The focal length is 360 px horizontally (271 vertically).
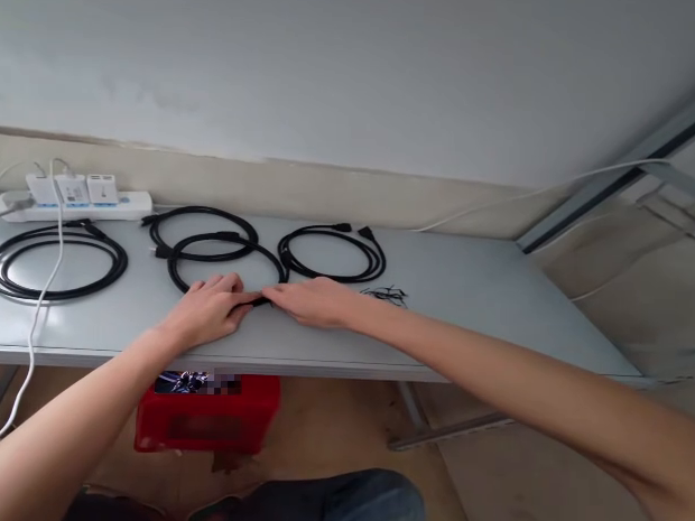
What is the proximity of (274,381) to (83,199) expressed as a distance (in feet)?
1.76

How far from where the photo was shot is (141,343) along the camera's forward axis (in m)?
0.30

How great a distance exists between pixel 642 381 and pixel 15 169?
96.9cm

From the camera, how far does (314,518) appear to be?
22.57 inches

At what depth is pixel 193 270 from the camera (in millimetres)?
483

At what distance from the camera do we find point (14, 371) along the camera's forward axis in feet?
2.29

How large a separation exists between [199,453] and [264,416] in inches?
14.91

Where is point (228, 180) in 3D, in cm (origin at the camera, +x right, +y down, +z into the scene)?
(-20.8, -18.8, 61.9)

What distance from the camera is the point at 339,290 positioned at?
0.43 meters

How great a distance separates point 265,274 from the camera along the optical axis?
52.5 cm

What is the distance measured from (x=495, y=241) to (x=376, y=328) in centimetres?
56.1

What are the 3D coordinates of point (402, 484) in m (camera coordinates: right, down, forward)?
(0.095, 0.511, 0.606)

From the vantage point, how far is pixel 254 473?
88.4cm

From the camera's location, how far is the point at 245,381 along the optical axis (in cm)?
61.1

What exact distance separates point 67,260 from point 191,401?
0.42m

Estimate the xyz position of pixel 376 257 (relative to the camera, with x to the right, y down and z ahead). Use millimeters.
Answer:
(41, -4, 656)

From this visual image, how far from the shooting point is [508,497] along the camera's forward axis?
0.88 meters
